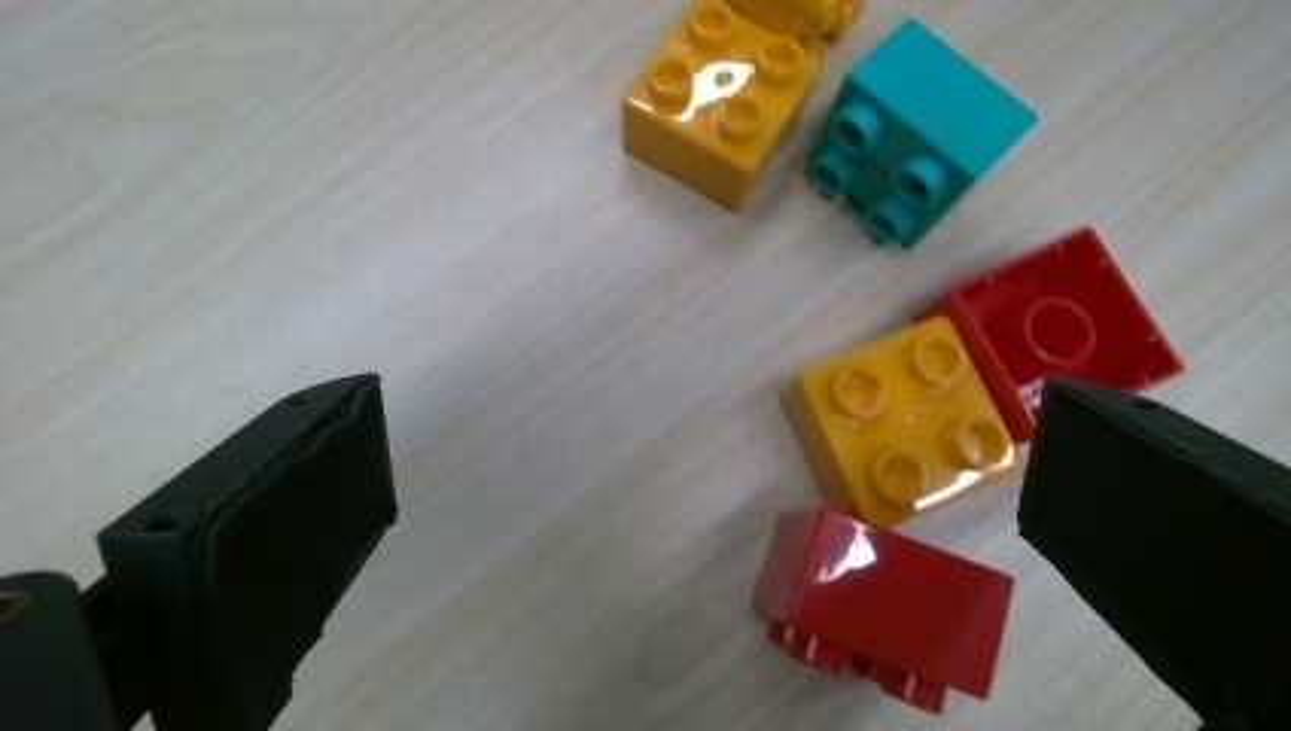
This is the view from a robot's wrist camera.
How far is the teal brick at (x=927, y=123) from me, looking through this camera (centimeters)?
12.1 cm.

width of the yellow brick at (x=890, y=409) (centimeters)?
3.4 cm.

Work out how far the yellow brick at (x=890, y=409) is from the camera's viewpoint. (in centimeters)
12.1 cm.

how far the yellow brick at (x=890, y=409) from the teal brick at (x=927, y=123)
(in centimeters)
5.3 cm.

